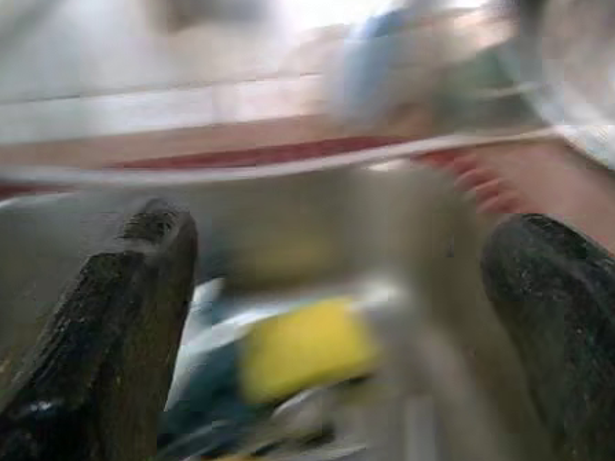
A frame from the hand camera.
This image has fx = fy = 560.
Seen from the camera, the surface at (212, 153) lies at a depth of 44.7 cm.
The distance separating the surface at (28, 198) and the surface at (324, 154) is roughly 22.9 cm.
Comparing the surface at (552, 322) and the surface at (484, 124), the smaller distance from the camera belongs to the surface at (552, 322).
Out of the surface at (141, 328) and the surface at (84, 33), closest to the camera is the surface at (141, 328).
The distance from the surface at (84, 33) to the surface at (212, 153) is 14.4 cm.
The range from the camera to the surface at (28, 198) is 41.4 cm.
The camera's distance to the surface at (324, 154) comes out to 43.7 cm.
